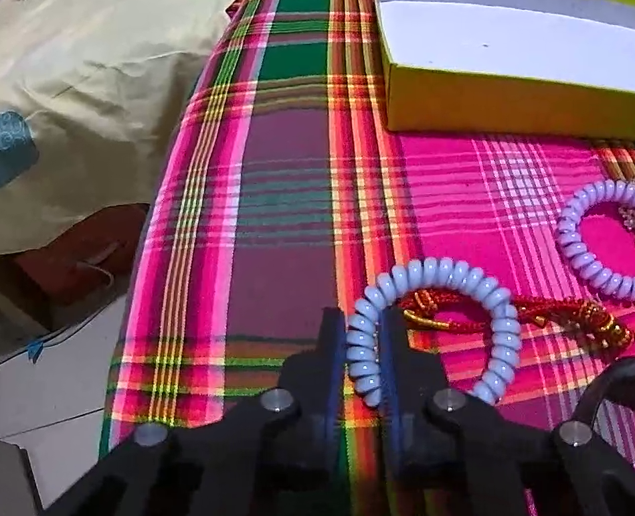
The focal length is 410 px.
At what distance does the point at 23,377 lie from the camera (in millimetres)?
633

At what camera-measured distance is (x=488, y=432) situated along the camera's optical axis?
0.07m

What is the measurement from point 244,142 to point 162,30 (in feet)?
1.09

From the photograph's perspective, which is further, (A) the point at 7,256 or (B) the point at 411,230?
(A) the point at 7,256

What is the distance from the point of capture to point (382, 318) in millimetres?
115

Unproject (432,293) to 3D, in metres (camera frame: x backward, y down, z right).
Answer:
(-0.130, 0.012, 0.037)

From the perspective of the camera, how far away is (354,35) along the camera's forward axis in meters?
0.22

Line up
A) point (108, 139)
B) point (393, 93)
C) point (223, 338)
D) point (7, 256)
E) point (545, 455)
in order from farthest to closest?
point (7, 256) > point (108, 139) > point (393, 93) > point (223, 338) > point (545, 455)

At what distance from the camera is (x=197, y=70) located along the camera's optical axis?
40.2cm

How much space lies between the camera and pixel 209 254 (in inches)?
5.77

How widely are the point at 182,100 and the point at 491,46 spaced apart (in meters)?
0.34

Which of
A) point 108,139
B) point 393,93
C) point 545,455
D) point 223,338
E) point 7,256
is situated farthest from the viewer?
point 7,256

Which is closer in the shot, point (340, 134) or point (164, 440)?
point (164, 440)

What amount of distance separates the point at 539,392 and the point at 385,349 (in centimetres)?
5.5

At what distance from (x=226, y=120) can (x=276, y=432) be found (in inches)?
5.94

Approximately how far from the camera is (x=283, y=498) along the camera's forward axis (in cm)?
10.2

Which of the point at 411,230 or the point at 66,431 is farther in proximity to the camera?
the point at 66,431

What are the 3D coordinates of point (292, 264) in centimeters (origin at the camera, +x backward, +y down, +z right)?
(-14.3, 0.2, -0.9)

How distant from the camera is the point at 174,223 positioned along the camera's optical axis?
155mm

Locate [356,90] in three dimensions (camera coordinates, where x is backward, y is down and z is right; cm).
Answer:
(-18.9, -8.2, 1.8)

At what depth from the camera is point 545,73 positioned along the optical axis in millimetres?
190

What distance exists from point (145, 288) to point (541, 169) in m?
0.17

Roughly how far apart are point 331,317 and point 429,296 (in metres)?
0.03
